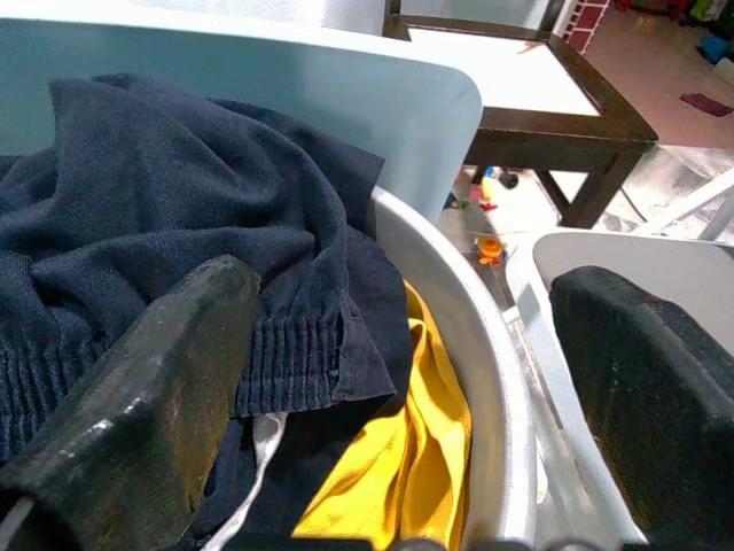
Of the spot at <337, 433> and the spot at <21, 85>, nearest the camera position is the spot at <337, 433>.
Relative to the camera, the spot at <365, 355> sits at a depth of 7.0 inches.
From the viewpoint of this photo, the spot at <481, 389> is 9.2 inches away.
